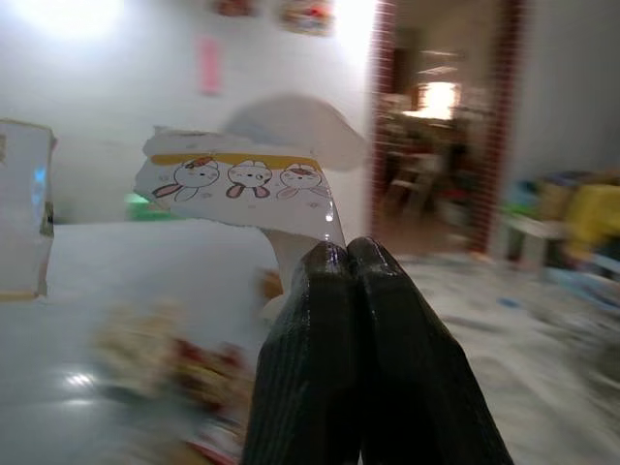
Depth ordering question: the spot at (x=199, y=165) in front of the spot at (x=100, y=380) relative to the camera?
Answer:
yes
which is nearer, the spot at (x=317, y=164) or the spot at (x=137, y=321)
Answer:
the spot at (x=317, y=164)
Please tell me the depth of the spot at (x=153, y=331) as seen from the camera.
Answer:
0.406 metres
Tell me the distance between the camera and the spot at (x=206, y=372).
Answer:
0.360 metres
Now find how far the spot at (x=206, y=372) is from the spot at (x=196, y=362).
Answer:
0.017 metres
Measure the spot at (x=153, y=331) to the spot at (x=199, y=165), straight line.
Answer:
0.319 metres
